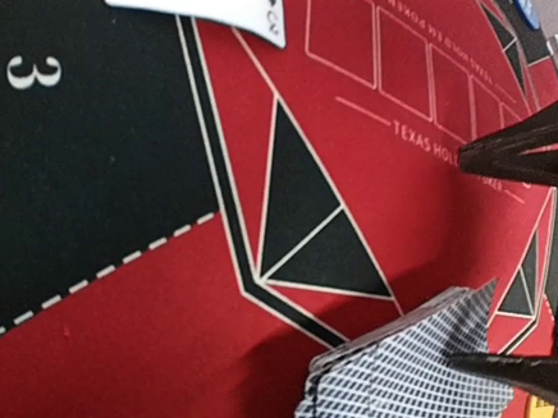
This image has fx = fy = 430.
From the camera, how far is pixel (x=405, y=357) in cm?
12.8 cm.
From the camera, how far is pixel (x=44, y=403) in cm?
8.2 cm.
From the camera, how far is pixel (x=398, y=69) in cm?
17.6 cm.
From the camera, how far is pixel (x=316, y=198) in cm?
13.8 cm.
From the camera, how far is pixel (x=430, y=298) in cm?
16.6 cm.
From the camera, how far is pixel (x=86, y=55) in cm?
10.1 cm.
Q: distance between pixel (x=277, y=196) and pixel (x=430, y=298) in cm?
8.3 cm.
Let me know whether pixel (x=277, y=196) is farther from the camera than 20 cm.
No.
